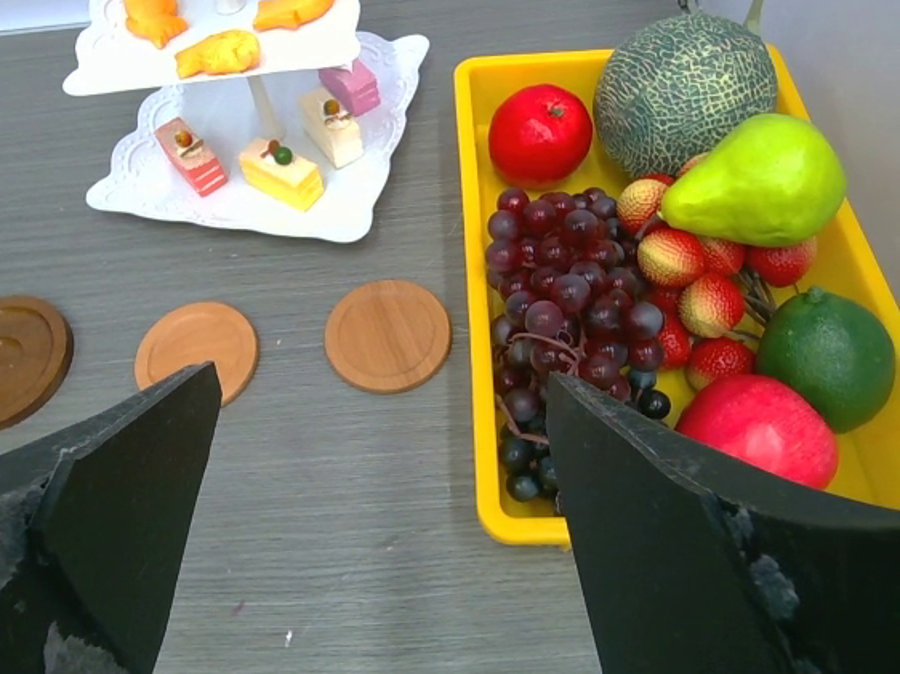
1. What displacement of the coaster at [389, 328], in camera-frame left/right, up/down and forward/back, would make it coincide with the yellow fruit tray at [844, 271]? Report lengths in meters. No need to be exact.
0.28 m to the right, 0.04 m up, 0.06 m back
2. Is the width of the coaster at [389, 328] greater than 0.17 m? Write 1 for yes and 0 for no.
0
